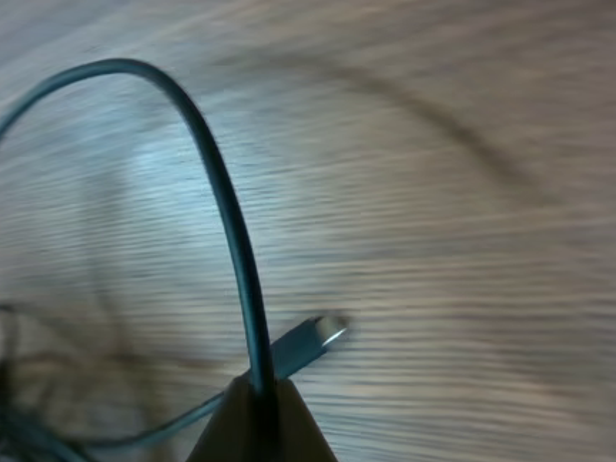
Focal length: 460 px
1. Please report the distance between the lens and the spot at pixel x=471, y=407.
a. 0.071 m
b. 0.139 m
b
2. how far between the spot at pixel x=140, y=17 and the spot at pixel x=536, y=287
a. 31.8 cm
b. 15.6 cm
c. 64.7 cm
b
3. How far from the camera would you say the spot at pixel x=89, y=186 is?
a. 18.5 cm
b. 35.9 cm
a
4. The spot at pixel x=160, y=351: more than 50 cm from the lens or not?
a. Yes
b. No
b
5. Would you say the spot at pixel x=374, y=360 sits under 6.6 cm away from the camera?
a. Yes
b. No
b
